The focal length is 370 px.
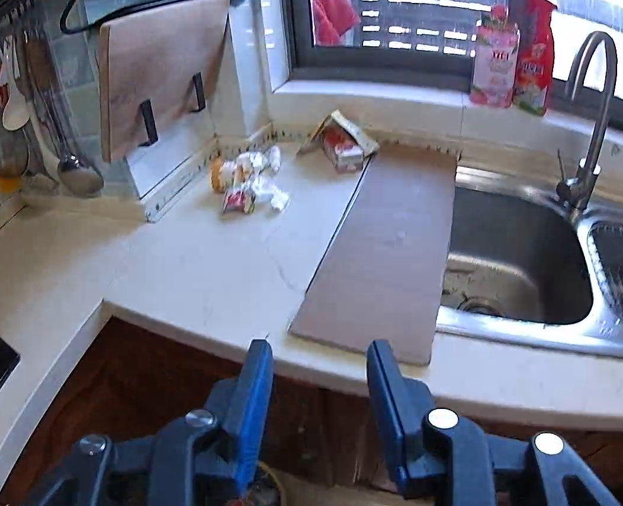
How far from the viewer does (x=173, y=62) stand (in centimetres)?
51.3

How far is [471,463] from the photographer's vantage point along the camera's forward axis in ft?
0.193

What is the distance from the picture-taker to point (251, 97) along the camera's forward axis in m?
0.741

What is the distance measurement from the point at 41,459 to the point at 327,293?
0.526 metres

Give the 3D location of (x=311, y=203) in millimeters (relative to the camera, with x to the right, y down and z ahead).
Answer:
(0, -85, 623)

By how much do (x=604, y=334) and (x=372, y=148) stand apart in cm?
55.8

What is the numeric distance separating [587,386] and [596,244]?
35.7cm

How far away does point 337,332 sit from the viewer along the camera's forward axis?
16.12 inches

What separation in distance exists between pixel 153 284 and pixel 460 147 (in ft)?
2.144

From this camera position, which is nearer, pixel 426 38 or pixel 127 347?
pixel 127 347

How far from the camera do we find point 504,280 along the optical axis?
2.342 feet

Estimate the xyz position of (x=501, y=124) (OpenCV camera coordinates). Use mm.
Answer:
(400, -272, 657)

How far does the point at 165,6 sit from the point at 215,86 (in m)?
0.275

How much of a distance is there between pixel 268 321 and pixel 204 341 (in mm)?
88

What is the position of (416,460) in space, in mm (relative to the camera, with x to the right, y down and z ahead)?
(23, 45, 68)

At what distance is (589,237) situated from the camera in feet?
1.728

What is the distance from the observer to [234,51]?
2.094ft

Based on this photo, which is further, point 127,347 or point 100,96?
point 127,347

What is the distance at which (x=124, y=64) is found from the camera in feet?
1.339

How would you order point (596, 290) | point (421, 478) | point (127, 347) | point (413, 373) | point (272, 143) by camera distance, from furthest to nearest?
1. point (272, 143)
2. point (127, 347)
3. point (596, 290)
4. point (413, 373)
5. point (421, 478)

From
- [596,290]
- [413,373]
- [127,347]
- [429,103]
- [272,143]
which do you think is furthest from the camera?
[272,143]

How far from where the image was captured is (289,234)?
0.565 meters

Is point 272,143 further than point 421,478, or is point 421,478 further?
point 272,143
